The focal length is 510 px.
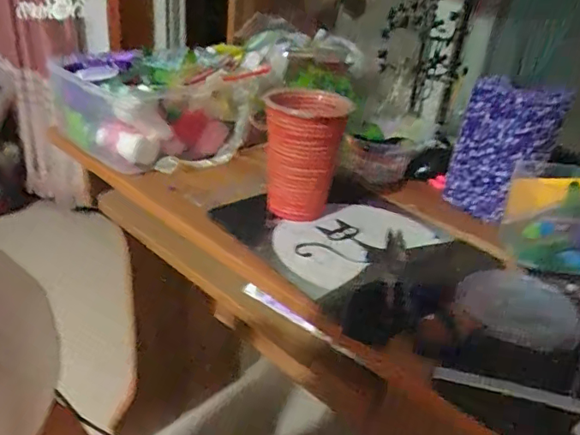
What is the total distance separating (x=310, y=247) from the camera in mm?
503

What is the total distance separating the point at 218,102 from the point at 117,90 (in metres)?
0.142

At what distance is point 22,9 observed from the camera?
65.5cm

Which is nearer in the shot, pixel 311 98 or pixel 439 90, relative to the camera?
pixel 311 98

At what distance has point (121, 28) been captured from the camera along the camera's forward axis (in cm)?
143.9

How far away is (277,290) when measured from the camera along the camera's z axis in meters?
0.454

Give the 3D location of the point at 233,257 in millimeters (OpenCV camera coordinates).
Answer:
(-54, 38, 484)

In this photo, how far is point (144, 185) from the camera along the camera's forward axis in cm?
59.2

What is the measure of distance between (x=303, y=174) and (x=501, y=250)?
226 mm

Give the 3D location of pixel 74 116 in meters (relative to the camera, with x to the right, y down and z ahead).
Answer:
(-0.268, -0.125, 0.634)

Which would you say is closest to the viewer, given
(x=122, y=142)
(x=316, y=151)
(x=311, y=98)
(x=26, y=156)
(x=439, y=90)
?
(x=316, y=151)

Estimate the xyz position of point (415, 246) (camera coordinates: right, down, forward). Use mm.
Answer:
(132, 30, 534)

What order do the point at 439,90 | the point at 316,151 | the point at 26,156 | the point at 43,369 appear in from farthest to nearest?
the point at 26,156 > the point at 439,90 > the point at 316,151 > the point at 43,369

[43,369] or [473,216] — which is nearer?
[43,369]

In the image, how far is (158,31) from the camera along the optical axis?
1.427 meters

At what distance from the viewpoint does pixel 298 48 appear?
2.344ft

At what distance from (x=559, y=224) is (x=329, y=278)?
0.237 metres

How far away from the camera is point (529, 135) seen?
542mm

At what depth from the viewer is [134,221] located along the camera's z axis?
64.9cm

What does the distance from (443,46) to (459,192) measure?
27.4 centimetres

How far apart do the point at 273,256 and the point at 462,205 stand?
265mm

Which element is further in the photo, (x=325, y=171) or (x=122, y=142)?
(x=122, y=142)

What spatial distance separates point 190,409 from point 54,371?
940 millimetres
